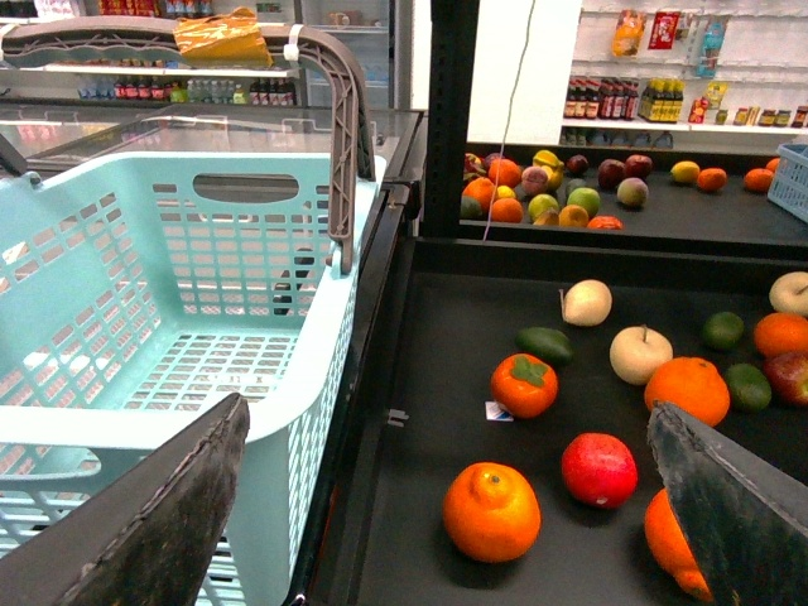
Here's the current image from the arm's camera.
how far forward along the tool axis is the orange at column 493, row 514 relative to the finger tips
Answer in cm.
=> 23 centimeters.
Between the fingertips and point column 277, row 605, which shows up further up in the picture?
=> The fingertips.
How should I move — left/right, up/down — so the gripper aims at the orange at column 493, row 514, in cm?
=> Right 7 centimeters / down 33 centimeters.
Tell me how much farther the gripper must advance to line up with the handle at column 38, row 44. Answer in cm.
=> 24 centimeters.
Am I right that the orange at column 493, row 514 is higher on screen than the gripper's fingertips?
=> No.
